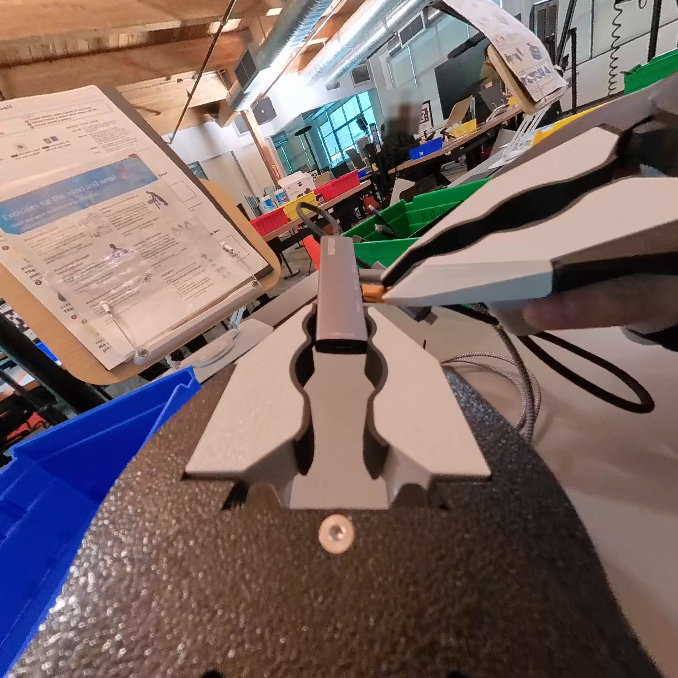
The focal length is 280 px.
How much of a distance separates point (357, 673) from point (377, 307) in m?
0.440

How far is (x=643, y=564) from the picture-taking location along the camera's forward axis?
0.132 m

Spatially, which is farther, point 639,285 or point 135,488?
point 639,285

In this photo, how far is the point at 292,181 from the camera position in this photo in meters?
2.415

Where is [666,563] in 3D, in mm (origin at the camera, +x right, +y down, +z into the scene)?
(149, 102, 129)

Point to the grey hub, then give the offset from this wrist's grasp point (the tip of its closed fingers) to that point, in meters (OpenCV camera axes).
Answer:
(338, 290), offset (0.000, -0.009, -0.016)

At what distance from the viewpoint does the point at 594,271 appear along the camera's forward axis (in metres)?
0.087

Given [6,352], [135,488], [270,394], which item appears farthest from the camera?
[6,352]

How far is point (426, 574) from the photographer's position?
0.045 metres

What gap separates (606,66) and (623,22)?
53.5 cm

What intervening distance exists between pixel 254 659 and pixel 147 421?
32.6 cm

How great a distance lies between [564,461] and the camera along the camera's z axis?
17.9 cm

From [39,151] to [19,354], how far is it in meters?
0.459

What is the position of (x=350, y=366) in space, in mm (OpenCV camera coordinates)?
(15, 35, 357)

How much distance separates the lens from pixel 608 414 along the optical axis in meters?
0.192

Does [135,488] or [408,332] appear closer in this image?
[135,488]

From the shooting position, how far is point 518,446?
2.74 inches

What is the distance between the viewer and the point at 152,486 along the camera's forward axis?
0.061m
